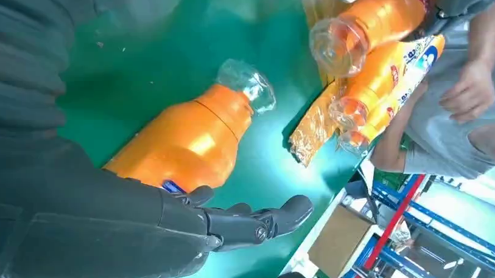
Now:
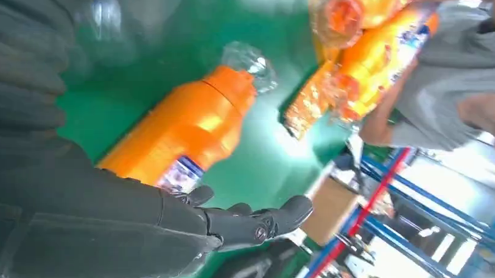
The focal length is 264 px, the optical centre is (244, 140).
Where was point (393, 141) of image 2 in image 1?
[405, 167]
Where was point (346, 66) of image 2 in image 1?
[352, 89]
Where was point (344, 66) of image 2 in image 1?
[350, 88]
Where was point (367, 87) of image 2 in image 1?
[375, 110]
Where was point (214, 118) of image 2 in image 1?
[205, 140]
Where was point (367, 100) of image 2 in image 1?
[376, 123]
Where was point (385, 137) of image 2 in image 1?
[397, 163]
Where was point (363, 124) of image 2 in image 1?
[374, 149]
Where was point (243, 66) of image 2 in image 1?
[239, 85]
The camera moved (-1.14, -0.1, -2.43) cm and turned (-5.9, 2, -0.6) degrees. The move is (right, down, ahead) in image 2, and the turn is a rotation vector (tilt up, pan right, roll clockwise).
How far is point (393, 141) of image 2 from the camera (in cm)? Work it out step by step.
Same point in image 1: (405, 167)
Lens distortion: small
With the camera's turn undone = (405, 167) rotated by (5.9, -2, 0.6) degrees = (392, 141)
Shift in x = 392 - 393 = -1 px, too small to triangulate
Depth ≈ 96.8 cm
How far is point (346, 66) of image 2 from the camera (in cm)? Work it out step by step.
Same point in image 1: (352, 89)
Lens distortion: small
With the camera's turn undone = (352, 89) rotated by (5.9, -2, 0.6) degrees = (345, 62)
Shift in y = 62 - 66 = -4 px, too small to triangulate
Depth ≈ 48.7 cm
